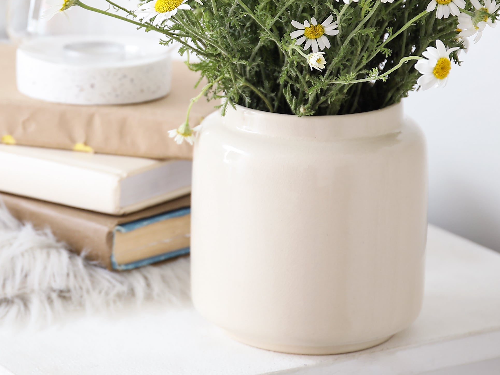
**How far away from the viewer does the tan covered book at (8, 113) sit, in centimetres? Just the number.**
106.6

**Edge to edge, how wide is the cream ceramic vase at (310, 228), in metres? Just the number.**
0.136

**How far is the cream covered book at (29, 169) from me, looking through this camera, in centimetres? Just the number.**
105.4

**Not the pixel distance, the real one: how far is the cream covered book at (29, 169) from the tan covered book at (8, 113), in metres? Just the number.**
0.041

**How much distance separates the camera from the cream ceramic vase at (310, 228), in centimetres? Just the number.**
90.8

